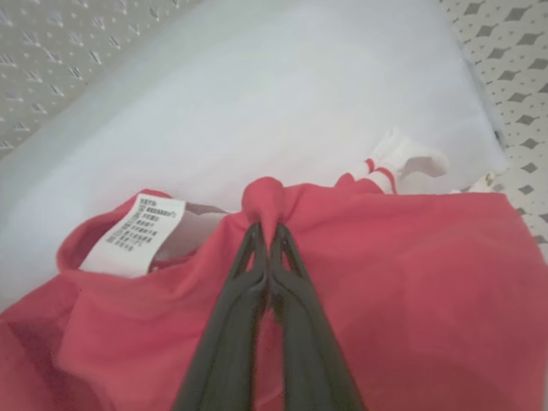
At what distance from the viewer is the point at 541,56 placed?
0.417 feet

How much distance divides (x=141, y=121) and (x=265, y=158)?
6.7 centimetres

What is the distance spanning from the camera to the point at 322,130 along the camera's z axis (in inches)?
6.76

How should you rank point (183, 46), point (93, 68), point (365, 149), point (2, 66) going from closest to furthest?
point (2, 66) < point (93, 68) < point (183, 46) < point (365, 149)

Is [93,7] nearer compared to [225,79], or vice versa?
[93,7]

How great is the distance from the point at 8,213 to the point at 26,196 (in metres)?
0.011

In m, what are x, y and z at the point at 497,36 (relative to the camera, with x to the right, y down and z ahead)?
(0.107, -0.081, 0.136)

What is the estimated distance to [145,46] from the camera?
0.436ft

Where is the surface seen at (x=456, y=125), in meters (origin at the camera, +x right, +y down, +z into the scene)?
(0.112, -0.049, 0.180)

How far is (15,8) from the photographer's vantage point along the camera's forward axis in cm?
8.7

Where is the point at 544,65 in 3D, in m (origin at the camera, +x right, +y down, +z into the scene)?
(0.124, -0.064, 0.129)

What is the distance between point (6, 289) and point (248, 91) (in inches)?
6.01

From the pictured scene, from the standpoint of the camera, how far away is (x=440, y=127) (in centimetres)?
18.1

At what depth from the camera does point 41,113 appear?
122 millimetres

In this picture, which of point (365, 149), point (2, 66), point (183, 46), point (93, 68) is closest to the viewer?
point (2, 66)

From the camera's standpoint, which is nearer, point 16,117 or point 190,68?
point 16,117

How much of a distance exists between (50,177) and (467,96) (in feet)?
0.751

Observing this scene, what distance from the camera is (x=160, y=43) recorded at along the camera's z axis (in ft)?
0.449

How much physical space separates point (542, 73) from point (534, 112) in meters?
0.020

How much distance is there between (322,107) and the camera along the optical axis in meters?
0.169

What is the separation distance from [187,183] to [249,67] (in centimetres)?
7.1

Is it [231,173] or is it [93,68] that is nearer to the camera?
[93,68]

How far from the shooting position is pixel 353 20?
0.160 meters
